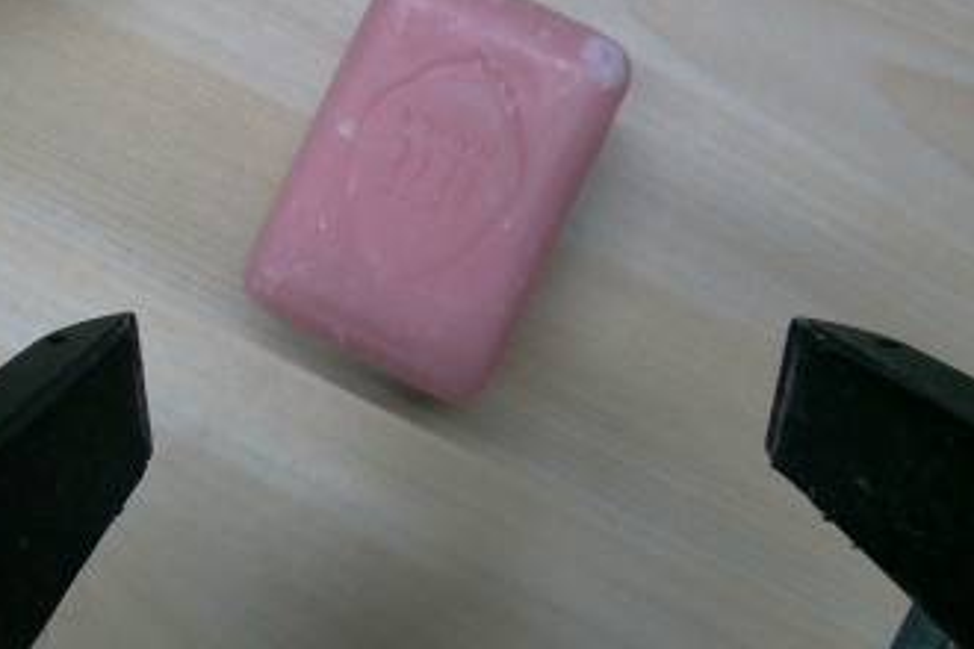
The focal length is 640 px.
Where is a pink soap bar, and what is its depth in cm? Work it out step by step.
Location: (464, 113)
Endpoints: (352, 348), (521, 1)
Apparent size = sqrt((521 - 352)^2 + (348 - 1)^2) = 386 px
True size: about 7.3 cm
Distance from the camera = focal length * true size / apparent size = 640 * 7.3 / 386 = 12.1 cm
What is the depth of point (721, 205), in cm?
14.5
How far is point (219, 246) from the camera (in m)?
0.153
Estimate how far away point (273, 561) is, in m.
0.152
